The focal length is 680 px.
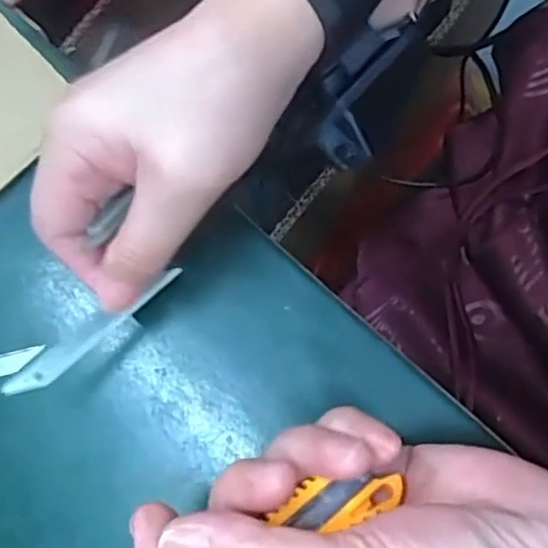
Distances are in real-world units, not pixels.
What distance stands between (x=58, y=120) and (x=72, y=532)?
166 millimetres

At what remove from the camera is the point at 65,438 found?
0.294 meters

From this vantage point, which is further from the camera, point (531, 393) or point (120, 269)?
point (531, 393)

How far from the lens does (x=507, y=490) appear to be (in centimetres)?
21.1

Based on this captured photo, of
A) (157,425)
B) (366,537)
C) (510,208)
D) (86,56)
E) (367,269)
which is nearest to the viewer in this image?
(366,537)

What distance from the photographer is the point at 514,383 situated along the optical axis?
0.388 meters

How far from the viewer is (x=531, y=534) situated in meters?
0.192

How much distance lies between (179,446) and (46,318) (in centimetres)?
8.3

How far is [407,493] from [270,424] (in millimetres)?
79

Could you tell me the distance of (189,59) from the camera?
235mm

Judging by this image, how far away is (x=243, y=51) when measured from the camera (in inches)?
9.15

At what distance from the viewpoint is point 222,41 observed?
0.233 m

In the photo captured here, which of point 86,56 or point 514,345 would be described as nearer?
point 514,345

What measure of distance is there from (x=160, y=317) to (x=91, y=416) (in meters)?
0.052

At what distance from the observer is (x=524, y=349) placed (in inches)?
15.41

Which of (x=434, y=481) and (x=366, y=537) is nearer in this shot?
(x=366, y=537)

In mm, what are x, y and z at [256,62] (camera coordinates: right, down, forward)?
(-6, -73, 234)

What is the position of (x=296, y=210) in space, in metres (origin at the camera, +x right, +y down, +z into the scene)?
(0.015, -0.042, 0.447)

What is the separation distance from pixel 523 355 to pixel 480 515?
213mm

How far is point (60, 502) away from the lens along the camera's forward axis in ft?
0.941

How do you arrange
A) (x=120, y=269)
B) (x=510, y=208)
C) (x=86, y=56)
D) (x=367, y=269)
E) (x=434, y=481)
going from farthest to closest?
1. (x=86, y=56)
2. (x=367, y=269)
3. (x=510, y=208)
4. (x=120, y=269)
5. (x=434, y=481)

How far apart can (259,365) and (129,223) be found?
8.8 cm

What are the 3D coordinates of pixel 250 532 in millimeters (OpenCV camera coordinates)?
(-7, 76, 201)
